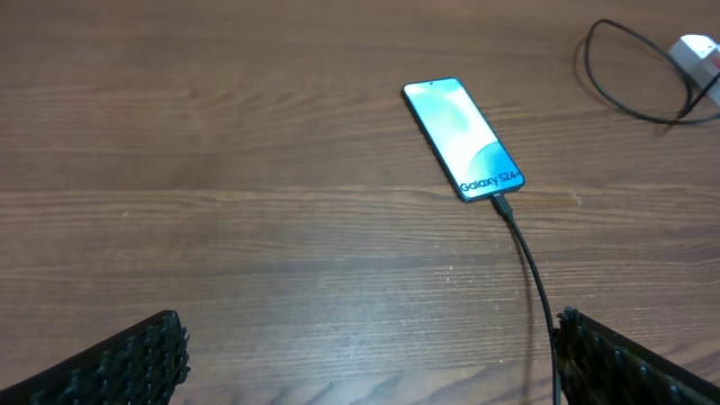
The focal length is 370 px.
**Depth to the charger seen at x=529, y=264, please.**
about 32.7 cm

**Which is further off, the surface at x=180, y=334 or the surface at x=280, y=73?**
the surface at x=280, y=73

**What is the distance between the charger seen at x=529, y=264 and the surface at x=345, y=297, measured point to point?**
about 16.9 cm

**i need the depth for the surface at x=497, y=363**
about 27.9 cm

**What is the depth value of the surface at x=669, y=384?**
about 6.1 cm

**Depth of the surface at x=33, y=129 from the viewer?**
about 32.2 cm

